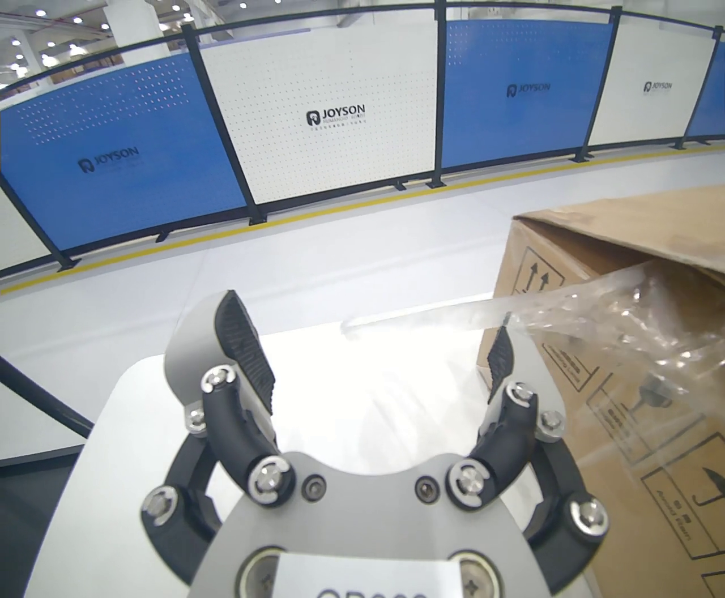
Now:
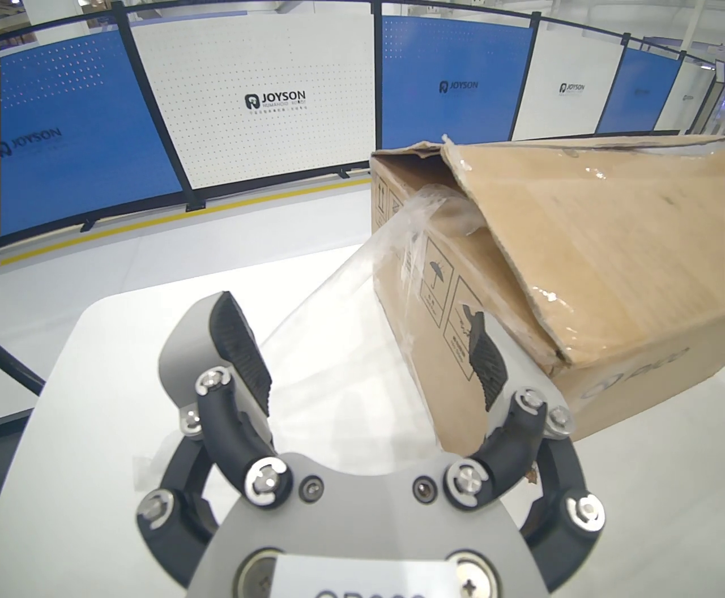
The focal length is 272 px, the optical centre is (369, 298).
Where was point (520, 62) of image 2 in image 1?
[597, 61]
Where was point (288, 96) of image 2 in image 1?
[347, 111]
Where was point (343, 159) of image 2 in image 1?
[400, 171]
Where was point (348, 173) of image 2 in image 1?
[404, 185]
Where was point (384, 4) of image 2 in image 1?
[447, 9]
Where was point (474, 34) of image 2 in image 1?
[546, 33]
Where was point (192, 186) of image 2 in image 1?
[256, 201]
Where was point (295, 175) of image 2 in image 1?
[352, 189]
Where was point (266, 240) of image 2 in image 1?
[320, 256]
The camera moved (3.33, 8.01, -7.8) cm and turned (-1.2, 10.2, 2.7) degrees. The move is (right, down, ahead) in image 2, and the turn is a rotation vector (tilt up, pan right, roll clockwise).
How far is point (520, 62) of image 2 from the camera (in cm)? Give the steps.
Match in image 1: (597, 61)
Lens distortion: too large to triangulate
Estimated depth ≈ 219.9 cm
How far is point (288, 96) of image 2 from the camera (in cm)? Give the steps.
Match in image 1: (347, 111)
Lens distortion: too large to triangulate
Estimated depth ≈ 176.1 cm
